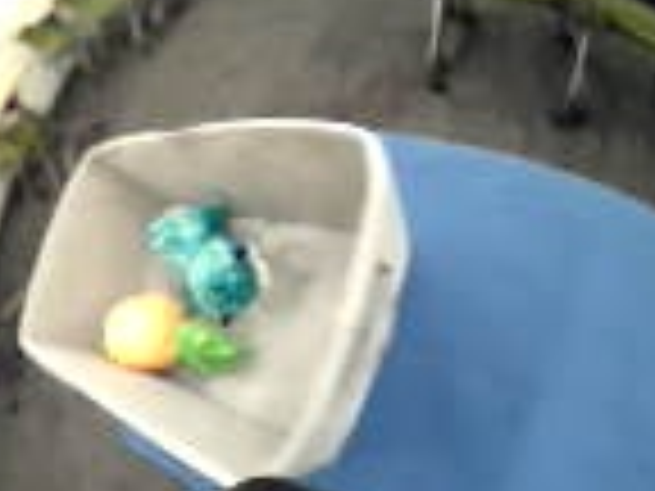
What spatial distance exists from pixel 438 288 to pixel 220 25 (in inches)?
90.83

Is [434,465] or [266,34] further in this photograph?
[266,34]

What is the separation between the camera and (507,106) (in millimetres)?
1199

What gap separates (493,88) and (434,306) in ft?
3.96

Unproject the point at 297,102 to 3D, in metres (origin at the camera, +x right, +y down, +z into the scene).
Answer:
(-0.103, -0.621, 1.528)

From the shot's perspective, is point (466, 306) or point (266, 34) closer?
point (466, 306)

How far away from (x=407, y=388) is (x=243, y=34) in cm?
211.4

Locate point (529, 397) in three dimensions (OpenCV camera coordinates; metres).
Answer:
(0.189, 0.122, 0.286)

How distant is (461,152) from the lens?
0.40m

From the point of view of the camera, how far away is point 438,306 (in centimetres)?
34.6

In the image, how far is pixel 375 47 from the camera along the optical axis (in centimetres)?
149.5

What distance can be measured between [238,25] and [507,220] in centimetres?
213.5

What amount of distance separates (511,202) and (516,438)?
223mm

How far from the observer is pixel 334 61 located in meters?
1.55

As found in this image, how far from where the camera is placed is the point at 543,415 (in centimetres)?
27.5

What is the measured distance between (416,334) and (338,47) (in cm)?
156.7

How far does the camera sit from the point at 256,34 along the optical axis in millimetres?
1831

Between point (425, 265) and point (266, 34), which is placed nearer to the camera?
point (425, 265)

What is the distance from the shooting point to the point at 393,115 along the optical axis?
4.379 feet

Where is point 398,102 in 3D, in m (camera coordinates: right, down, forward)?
(0.277, -0.541, 1.353)

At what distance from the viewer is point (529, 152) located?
1.12 meters
